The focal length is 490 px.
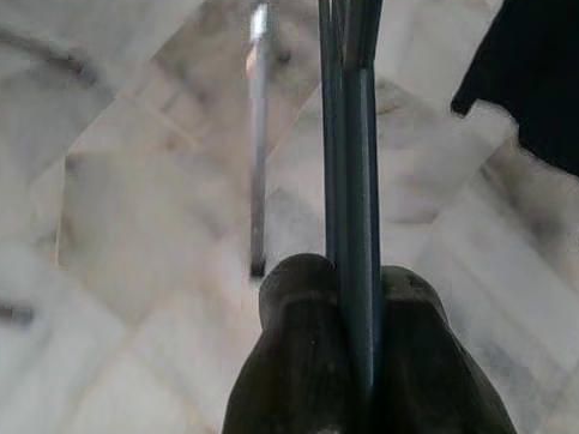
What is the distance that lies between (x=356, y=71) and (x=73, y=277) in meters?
0.803

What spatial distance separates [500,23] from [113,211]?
2.165 ft

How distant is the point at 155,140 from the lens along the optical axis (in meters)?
0.897

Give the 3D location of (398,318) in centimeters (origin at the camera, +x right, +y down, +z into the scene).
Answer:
(1.6, 1.5, 7.2)

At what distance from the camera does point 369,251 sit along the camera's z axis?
0.241ft

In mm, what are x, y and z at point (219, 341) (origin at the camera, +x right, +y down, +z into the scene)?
(-106, 188, 739)

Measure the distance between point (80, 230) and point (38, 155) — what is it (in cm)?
17.2

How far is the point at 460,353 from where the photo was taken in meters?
0.067

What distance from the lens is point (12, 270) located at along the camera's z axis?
79.3cm

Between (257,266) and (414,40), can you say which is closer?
(257,266)

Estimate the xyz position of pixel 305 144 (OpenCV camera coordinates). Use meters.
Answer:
(0.028, -0.134, 0.908)

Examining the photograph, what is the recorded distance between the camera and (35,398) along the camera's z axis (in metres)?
0.692

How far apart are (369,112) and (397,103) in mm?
929

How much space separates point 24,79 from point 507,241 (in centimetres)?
93.7

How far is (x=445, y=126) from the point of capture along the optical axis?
37.11 inches

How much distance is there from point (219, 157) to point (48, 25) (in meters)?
0.468

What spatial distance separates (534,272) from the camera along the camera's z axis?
81.8cm

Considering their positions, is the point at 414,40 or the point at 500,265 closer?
the point at 500,265

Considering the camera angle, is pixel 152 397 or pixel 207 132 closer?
pixel 152 397

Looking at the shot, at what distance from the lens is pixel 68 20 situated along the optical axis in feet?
3.311

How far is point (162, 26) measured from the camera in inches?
40.02
